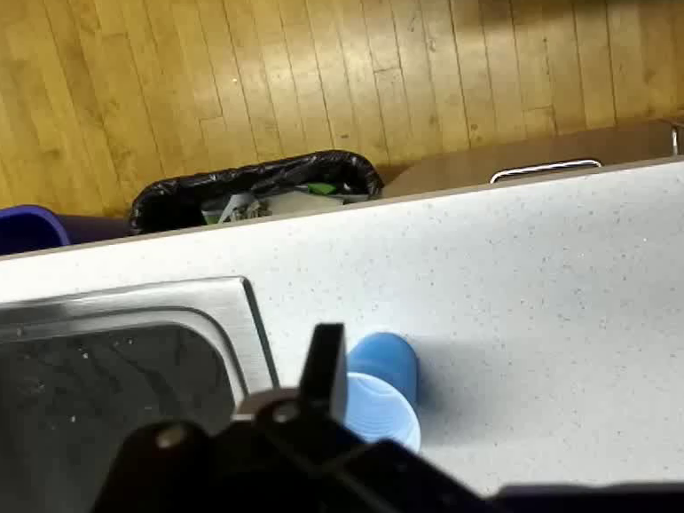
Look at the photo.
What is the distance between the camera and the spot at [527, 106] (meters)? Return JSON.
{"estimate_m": 1.274}
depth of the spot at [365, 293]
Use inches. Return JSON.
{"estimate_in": 21.6}
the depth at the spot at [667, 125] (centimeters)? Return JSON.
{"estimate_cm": 112.6}
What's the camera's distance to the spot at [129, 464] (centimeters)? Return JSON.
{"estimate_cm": 10.3}
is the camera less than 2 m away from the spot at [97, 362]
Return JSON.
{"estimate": true}
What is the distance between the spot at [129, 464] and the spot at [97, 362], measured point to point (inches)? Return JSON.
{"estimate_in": 28.0}
